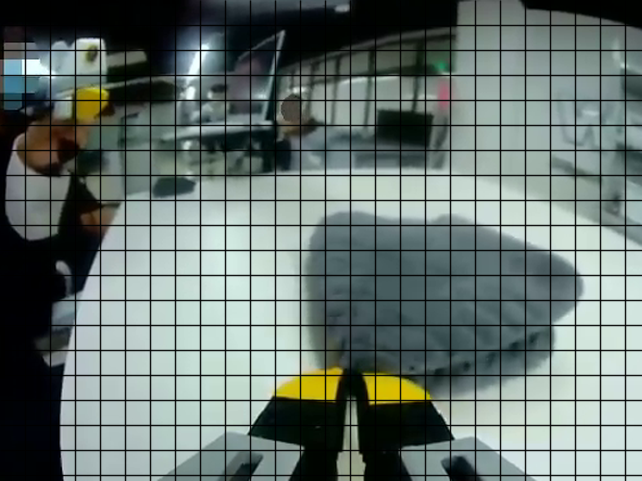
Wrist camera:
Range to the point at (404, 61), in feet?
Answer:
11.3 feet
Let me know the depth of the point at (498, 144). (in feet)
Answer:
6.8 feet
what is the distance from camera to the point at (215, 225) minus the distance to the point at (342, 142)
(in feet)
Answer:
-6.3 feet
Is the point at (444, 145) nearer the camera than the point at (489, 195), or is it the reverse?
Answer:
the point at (489, 195)
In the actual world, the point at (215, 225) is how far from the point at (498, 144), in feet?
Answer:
8.6 feet
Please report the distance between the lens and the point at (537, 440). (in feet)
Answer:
0.3 feet
